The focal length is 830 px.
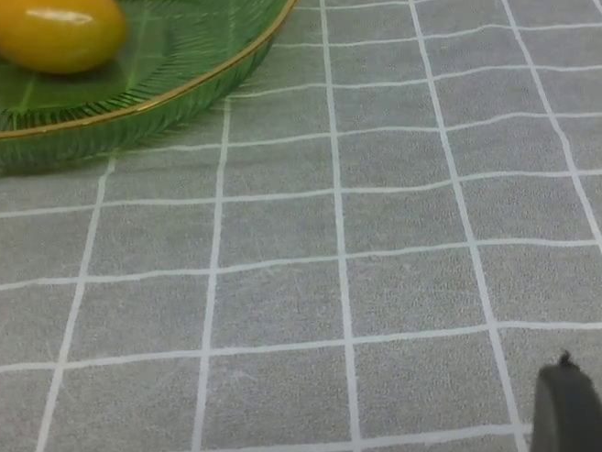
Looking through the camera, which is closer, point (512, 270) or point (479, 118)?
point (512, 270)

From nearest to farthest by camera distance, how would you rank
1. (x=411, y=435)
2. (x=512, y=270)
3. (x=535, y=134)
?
(x=411, y=435) < (x=512, y=270) < (x=535, y=134)

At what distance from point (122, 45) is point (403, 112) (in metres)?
0.143

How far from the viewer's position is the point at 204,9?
0.450 metres

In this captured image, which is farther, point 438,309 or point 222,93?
point 222,93

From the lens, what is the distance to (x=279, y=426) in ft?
0.840

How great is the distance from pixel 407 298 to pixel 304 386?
5.0cm

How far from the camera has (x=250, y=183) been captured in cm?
34.6

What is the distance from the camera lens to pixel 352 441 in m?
0.249

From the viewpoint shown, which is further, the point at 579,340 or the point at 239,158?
the point at 239,158

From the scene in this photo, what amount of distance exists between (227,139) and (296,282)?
0.097 meters

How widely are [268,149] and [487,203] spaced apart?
9.9cm

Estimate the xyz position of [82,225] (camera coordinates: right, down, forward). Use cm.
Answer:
(-8.8, 0.0, 33.8)

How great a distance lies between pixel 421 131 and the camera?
363 millimetres

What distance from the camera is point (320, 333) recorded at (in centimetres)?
28.3

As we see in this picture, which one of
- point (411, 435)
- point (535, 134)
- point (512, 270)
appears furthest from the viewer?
point (535, 134)

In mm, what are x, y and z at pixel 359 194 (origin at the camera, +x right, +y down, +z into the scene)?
(24, -13, 334)

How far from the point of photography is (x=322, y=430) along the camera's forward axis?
0.253 metres

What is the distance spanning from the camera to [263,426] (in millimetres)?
257

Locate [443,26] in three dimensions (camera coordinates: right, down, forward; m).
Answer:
(0.074, -0.103, 0.428)

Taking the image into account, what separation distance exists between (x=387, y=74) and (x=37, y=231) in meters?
0.176

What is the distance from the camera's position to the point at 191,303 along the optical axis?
11.79 inches

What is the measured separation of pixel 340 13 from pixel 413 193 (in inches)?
6.17
